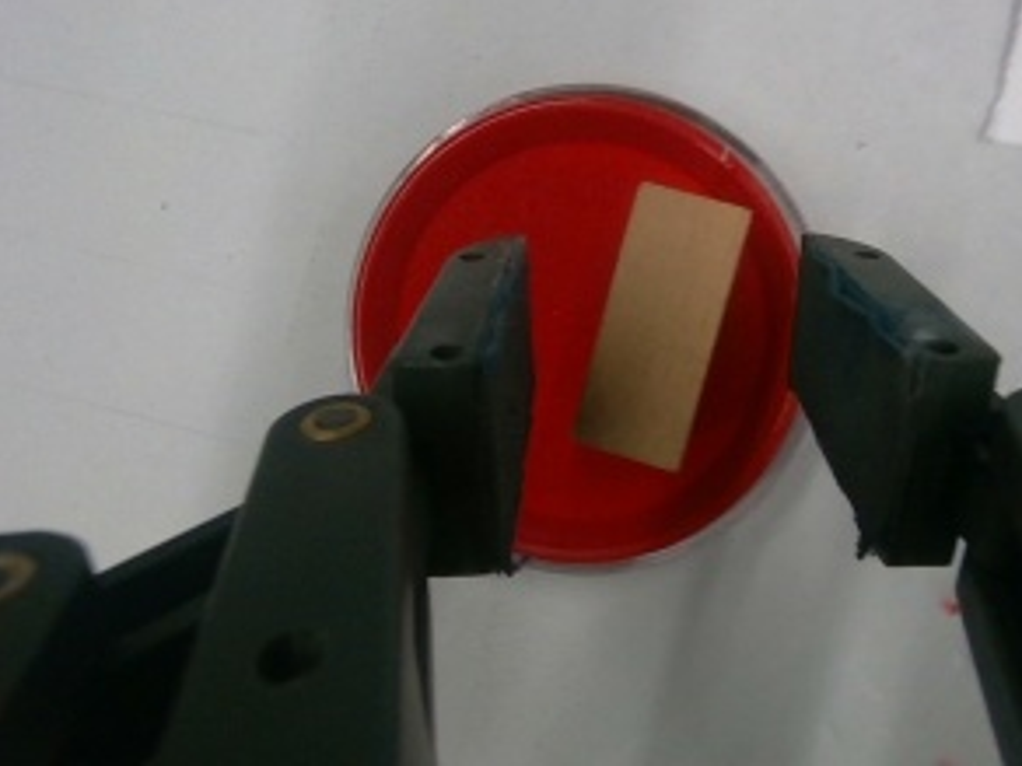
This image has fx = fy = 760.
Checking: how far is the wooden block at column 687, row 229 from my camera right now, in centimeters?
~9.8 centimeters

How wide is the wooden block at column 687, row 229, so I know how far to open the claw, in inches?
~0.6 inches

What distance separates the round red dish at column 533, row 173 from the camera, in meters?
~0.125 meters

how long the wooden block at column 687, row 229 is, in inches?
~1.4 inches

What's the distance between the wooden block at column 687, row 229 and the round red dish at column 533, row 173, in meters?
~0.038 meters

